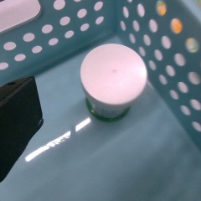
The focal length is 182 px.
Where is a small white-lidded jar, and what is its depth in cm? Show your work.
Location: (113, 79)
Endpoints: (84, 89), (146, 68)
Apparent size = sqrt((146 - 84)^2 + (89 - 68)^2) = 65 px
Real size: about 3.9 cm
Depth = focal length * real size / apparent size = 182 * 3.9 / 65 = 10.9 cm
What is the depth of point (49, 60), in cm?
16.8
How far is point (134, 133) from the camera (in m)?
0.154
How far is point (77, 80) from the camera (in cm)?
16.5
